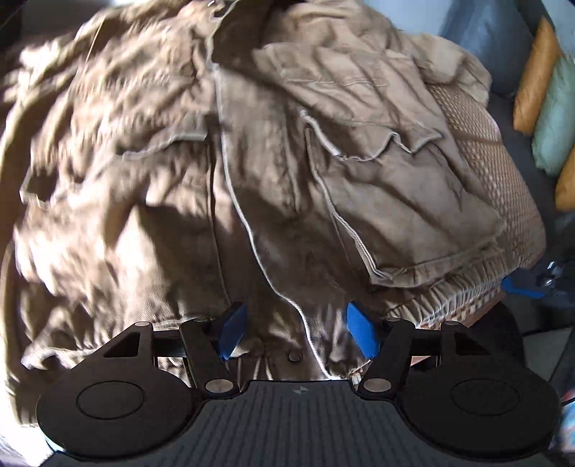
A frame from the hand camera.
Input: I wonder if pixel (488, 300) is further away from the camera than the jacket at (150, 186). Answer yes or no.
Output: yes
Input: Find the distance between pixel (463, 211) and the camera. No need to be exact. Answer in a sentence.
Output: In camera coordinates, pixel (463, 211) has a depth of 26 centimeters.
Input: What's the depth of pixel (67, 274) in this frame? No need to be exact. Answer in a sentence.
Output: Pixel (67, 274) sits 14 centimeters from the camera.
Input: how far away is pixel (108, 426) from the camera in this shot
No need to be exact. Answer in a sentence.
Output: From the lens, pixel (108, 426) is about 4 centimeters away.
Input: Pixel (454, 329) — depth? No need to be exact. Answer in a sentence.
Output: Along the camera's viewing axis, pixel (454, 329) is 8 centimeters out.
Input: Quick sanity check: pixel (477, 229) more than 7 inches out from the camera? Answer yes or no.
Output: yes
